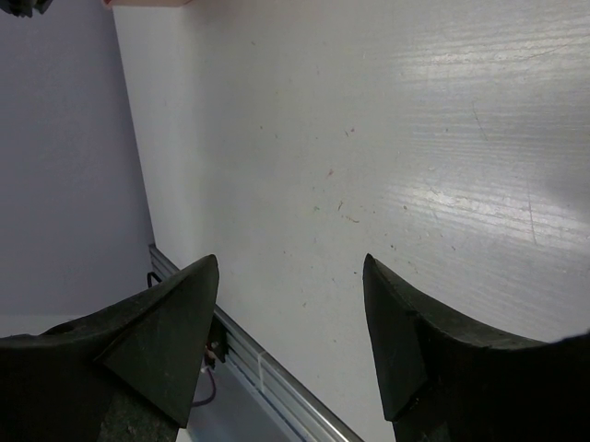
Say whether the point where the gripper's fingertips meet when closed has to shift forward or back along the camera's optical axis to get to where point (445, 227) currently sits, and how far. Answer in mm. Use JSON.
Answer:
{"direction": "forward", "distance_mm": 67}

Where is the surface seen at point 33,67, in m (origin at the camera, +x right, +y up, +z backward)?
(-0.489, 0.276, -0.651)

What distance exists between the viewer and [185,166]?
551 mm

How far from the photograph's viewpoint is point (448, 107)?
0.648 ft

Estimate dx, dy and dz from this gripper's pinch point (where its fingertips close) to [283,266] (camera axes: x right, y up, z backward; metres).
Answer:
(-0.015, -0.032, -0.233)

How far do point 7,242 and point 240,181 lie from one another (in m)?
0.567

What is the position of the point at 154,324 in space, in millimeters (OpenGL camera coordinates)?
(-35, -25, -86)

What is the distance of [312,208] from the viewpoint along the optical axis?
0.318 m

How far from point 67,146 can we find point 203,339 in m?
0.745

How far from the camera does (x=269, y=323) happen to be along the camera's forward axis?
44.1 cm

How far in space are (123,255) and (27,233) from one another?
0.610 feet

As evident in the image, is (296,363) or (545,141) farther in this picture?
(296,363)

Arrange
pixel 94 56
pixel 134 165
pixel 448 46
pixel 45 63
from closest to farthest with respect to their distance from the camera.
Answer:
pixel 448 46
pixel 45 63
pixel 94 56
pixel 134 165

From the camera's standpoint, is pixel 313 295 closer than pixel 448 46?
No

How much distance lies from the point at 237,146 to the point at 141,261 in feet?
1.885

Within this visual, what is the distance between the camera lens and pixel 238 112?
1.258ft

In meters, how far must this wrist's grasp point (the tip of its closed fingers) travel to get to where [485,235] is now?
0.117

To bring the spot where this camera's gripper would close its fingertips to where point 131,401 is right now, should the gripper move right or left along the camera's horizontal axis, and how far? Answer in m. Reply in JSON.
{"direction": "left", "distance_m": 0.030}

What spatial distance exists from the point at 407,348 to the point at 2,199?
826 millimetres

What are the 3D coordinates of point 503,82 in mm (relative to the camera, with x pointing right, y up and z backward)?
(97, 66, -172)

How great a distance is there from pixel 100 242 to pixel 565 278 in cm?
83.7

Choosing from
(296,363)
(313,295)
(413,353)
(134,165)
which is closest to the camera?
(413,353)

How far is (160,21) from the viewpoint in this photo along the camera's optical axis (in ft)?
1.640

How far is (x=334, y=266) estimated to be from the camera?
1.023 feet

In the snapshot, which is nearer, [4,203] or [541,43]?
[541,43]

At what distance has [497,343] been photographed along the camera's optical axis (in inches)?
2.42

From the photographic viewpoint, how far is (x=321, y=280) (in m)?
0.332
